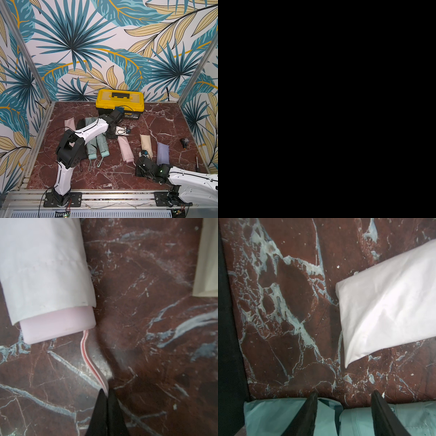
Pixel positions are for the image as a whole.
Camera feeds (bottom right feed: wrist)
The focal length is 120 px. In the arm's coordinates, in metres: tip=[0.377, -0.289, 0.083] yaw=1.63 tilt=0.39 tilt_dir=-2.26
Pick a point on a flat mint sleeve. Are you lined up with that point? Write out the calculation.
Flat mint sleeve: at (274, 416)
Going straight down, the gripper lands at: (359, 358)
Offset right in the picture: about -0.126 m
Offset up in the picture: about -0.097 m
Picture right, in the arm's axes = (cos(yaw), sin(yaw)) = (cos(1.63), sin(1.63)) = (-0.059, 0.998)
Picture up, in the arm's axes = (-sin(yaw), cos(yaw)) = (-0.998, -0.059)
Move = offset right * picture right + offset up * picture up = -0.126 * (-0.059, 0.998) + (-0.097) * (-0.998, -0.059) = (0.104, -0.120) m
Target = tip + move = (0.377, -0.289) + (0.104, -0.120) = (0.481, -0.409) m
Distance to move = sqrt(0.104^2 + (-0.120)^2) = 0.159 m
Lined up (within 0.02 m)? 0.159 >= 0.02, so no
